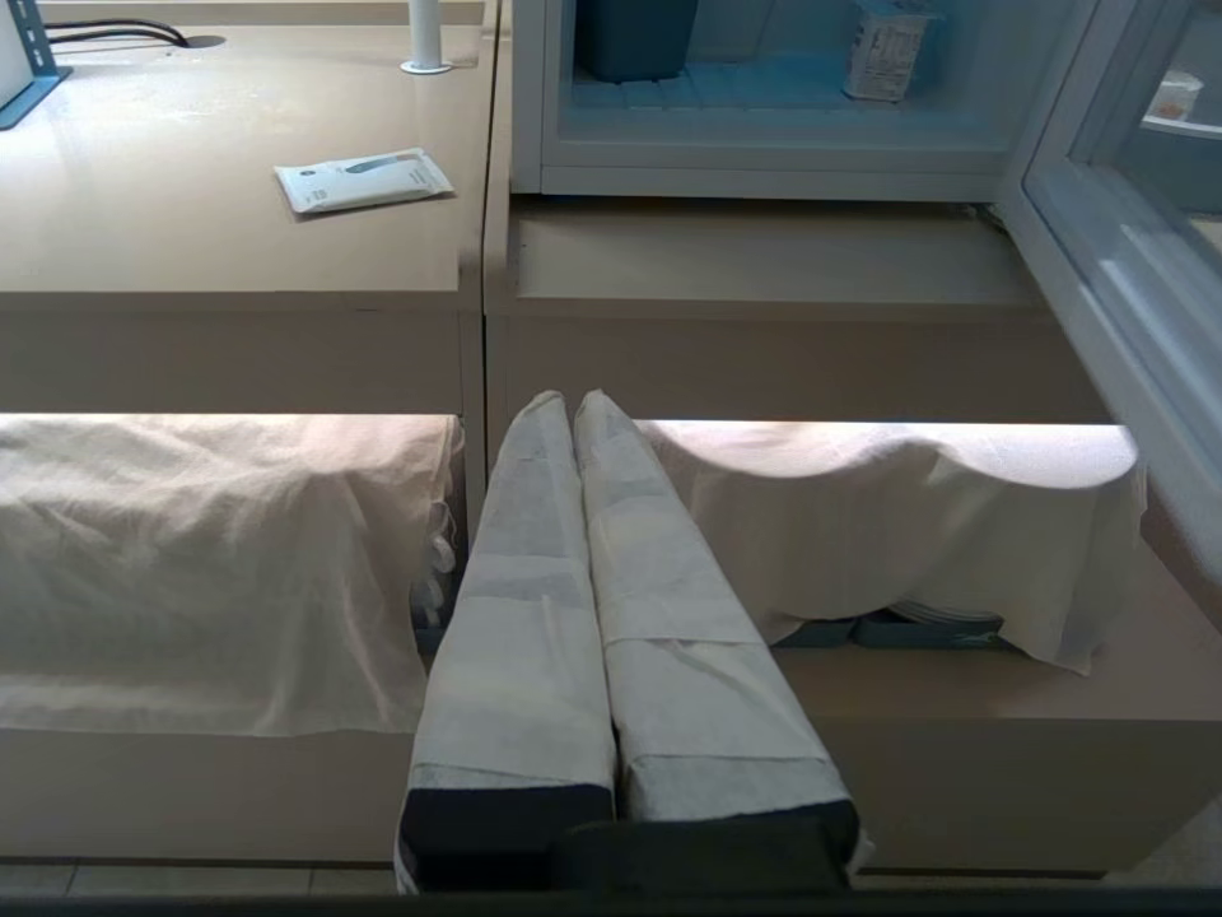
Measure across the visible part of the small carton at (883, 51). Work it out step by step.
True size: about 4.7 cm
Edge pixels: (852, 46), (917, 57)
Size in the image = sqrt((917 - 852)^2 + (57 - 46)^2) = 66 px
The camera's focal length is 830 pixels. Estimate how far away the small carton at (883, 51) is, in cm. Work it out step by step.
Distance = focal length * true size / size in the image = 830 * 4.7 / 66 = 59.1 cm
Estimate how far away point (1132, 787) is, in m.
0.944
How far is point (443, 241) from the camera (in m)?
0.573
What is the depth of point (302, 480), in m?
0.806
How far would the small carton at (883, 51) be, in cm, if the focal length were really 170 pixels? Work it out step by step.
Distance = focal length * true size / size in the image = 170 * 4.7 / 66 = 12.1 cm
